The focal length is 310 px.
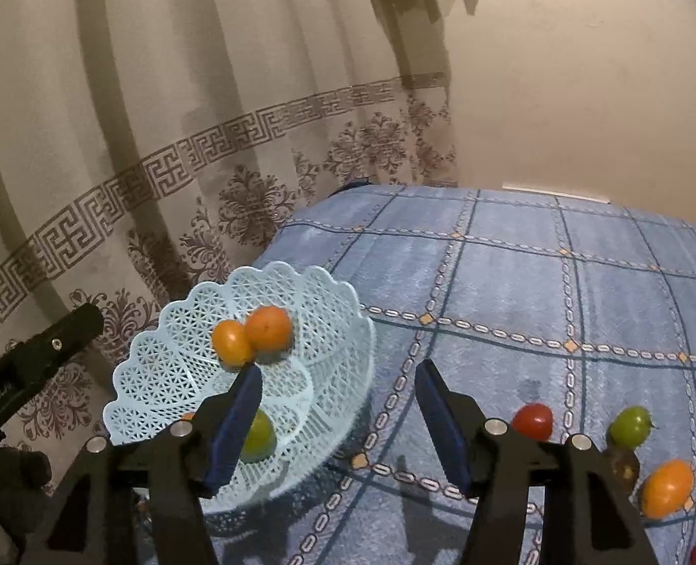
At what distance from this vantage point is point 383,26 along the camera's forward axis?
2.275 feet

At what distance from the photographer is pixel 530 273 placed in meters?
0.265

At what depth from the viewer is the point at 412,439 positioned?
0.581 feet

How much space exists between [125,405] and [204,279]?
0.589ft

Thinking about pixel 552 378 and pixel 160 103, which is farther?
pixel 160 103

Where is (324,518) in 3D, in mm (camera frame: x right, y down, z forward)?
(-13, 140, 144)

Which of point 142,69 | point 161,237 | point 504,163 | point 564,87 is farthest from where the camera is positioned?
point 504,163

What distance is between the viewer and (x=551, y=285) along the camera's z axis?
0.811 feet

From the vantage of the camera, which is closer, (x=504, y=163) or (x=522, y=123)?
(x=522, y=123)

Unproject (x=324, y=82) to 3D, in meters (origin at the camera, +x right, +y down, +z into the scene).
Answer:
(-0.042, -0.374, 0.493)

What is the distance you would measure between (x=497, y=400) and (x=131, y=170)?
40.8cm

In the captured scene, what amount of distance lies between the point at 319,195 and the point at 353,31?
0.367 meters

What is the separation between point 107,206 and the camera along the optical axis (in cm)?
26.8

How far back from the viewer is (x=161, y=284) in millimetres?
355

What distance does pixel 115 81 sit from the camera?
0.651 ft

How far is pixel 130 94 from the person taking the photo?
0.211 meters

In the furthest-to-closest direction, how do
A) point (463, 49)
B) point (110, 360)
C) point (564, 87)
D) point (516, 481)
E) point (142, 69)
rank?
point (463, 49), point (564, 87), point (110, 360), point (142, 69), point (516, 481)

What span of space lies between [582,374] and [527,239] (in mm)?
178

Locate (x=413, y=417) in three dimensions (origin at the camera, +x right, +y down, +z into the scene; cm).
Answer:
(4.4, 9.0, 19.0)

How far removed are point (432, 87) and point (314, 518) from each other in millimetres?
1076

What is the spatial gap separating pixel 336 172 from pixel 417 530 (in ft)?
1.919

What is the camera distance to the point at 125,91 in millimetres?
207

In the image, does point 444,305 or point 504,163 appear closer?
point 444,305
